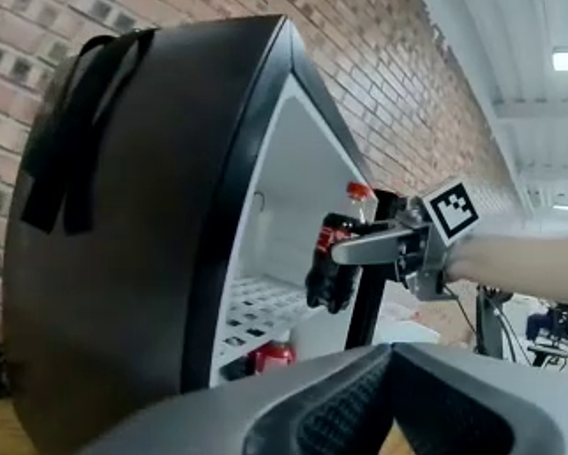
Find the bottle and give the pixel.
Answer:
(328, 279)

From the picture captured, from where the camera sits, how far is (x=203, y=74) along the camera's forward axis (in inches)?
5.53

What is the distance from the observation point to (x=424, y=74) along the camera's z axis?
3.882 ft

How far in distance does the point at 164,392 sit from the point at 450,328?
2479 millimetres

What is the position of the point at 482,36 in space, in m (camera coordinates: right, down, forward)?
(1.480, -1.606, 1.420)

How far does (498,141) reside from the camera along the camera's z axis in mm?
2131

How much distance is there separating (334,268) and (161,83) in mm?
269

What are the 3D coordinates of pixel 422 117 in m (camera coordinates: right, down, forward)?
(0.722, -0.616, 1.233)

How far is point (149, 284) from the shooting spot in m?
0.141

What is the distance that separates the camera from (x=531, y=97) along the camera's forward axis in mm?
1728

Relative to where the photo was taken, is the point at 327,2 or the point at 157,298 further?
the point at 327,2

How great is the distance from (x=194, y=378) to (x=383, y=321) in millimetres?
954

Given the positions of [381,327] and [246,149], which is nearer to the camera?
[246,149]

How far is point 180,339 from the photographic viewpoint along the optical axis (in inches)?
5.12

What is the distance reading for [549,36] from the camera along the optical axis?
1.020 m

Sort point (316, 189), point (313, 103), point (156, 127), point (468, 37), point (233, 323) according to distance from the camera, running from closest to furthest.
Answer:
point (156, 127)
point (313, 103)
point (233, 323)
point (316, 189)
point (468, 37)

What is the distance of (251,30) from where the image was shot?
0.132 meters

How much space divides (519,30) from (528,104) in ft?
3.491
